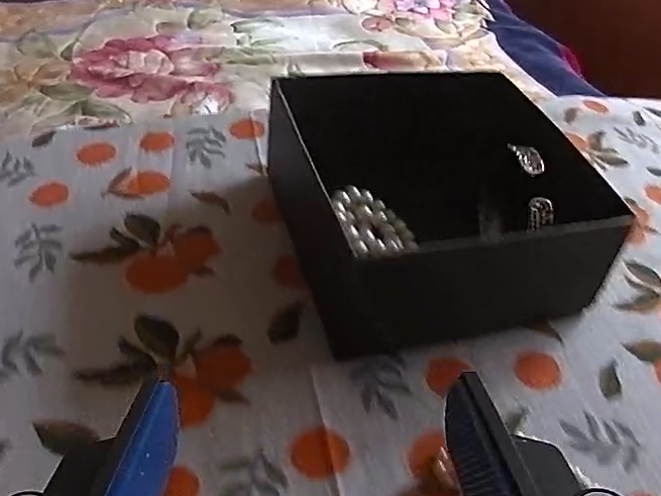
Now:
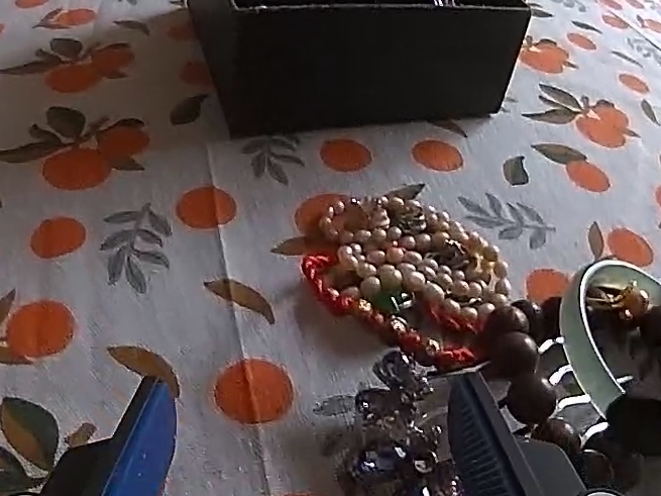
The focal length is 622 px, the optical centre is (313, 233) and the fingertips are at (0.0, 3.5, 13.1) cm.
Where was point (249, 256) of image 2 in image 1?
out of view
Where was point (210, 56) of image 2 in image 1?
[299, 247]
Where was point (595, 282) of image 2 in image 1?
out of view
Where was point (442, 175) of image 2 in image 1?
[543, 394]
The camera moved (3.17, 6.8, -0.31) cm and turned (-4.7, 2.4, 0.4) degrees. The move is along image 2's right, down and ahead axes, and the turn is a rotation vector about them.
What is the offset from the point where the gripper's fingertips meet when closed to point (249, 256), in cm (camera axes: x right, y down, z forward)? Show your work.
Same point in image 1: out of view, so can't triangulate
Depth ~ 20.3 cm
Right of the camera = (x - centre x) * depth / focal length = (249 - 313) * 20.3 / 622 = -2.1 cm
Down from the camera = (y - centre y) * depth / focal length = (256 - 233) * 20.3 / 622 = 0.8 cm
Offset = (right, down, depth) - fingertips = (-2.1, 0.8, 20.3) - (0.0, 3.5, 13.1) = (-2.1, -2.7, 7.2) cm
If I closed now, would that point be between the fingertips? no
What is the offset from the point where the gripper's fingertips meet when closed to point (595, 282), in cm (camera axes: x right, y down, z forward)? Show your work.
Same point in image 1: out of view, so can't triangulate
Depth ~ 18.7 cm
Right of the camera ~ 9.2 cm
Down from the camera ~ 1.6 cm
Offset = (right, down, depth) - fingertips = (9.2, 1.6, 18.7) - (0.0, 3.5, 13.1) = (9.2, -1.9, 5.6) cm
If I closed now, would that point be between the fingertips? no
